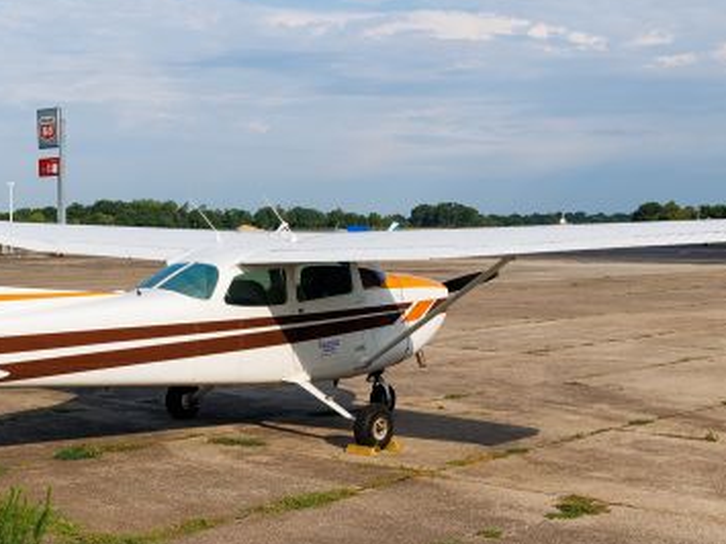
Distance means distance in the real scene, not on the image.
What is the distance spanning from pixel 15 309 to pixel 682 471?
6999 millimetres

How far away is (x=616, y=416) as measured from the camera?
14826mm

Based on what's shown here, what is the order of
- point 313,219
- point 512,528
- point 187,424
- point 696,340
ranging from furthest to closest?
1. point 313,219
2. point 696,340
3. point 187,424
4. point 512,528

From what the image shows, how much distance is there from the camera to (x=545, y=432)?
13.6m

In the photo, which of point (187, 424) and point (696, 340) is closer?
point (187, 424)

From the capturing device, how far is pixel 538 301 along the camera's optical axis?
35.0 meters

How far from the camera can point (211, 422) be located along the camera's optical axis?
46.2 ft

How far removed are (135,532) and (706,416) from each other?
28.7ft

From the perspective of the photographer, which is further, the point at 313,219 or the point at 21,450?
the point at 313,219

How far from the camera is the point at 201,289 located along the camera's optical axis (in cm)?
1197

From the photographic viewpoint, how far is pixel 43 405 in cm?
1544

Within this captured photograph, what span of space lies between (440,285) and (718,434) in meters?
3.80

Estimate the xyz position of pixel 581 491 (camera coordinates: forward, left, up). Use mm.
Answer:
(10570, -2075, -2094)

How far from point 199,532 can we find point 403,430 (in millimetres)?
5069

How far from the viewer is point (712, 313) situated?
3028cm

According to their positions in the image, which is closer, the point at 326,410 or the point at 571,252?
the point at 571,252

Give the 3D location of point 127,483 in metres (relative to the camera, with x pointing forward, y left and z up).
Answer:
(10.65, 2.32, -2.09)

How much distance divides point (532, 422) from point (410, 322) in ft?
7.14

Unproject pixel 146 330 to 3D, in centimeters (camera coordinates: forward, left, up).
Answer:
(1141, 228, -61)

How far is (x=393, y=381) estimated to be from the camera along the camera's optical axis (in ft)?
58.6

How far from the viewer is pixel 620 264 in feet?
207

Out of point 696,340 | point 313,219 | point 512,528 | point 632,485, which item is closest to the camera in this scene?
point 512,528

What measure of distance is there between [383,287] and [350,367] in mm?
1075
